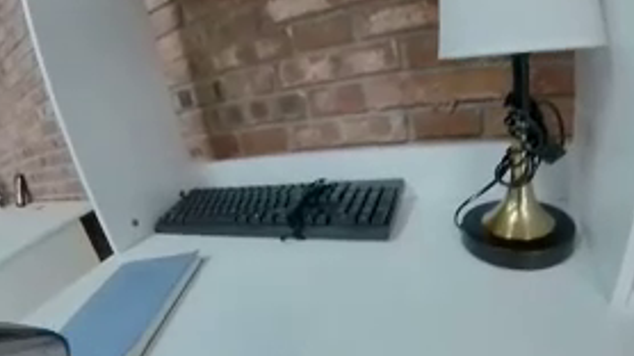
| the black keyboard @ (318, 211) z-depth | 0.488 m |
